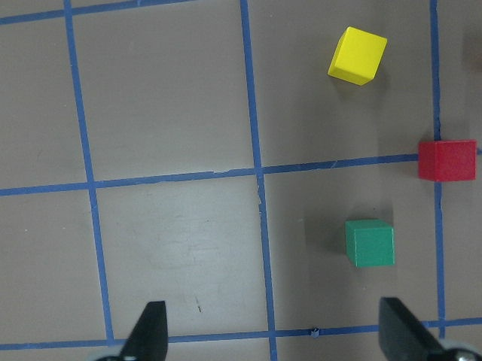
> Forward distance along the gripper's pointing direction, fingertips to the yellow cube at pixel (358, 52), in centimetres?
Estimated 27.5 cm.
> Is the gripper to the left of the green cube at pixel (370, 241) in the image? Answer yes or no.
yes
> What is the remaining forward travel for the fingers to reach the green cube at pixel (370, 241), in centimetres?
That'd be 27.2 cm.
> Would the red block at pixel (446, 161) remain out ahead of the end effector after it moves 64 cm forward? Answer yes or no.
no
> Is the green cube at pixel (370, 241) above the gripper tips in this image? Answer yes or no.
Yes.
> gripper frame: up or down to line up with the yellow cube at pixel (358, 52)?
Move the gripper up.
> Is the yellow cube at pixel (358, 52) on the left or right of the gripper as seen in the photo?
Right, that's it.
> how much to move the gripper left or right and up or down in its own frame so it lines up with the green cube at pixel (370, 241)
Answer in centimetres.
Go 14.5 cm to the right and 4.7 cm down.
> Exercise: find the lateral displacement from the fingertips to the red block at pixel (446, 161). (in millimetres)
Just about 230 mm to the right.
